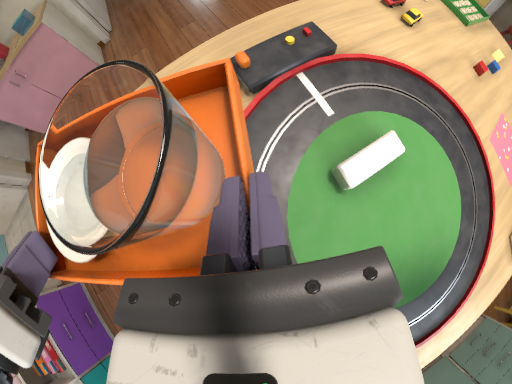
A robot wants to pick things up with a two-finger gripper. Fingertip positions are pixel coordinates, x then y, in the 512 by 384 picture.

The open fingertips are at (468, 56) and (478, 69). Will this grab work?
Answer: No

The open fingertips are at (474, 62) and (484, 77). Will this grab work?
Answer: Yes

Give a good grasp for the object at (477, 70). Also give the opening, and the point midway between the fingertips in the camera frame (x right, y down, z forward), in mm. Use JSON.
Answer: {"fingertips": [[468, 58], [488, 79]], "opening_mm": 85, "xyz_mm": [615, -339, 314]}

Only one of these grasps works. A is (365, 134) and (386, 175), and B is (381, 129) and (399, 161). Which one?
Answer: A

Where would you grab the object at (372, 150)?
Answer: [[357, 144], [377, 177]]

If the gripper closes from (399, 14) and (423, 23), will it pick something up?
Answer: Yes

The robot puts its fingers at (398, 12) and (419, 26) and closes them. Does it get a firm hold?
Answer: Yes

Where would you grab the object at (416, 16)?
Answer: [[398, 10], [421, 27]]

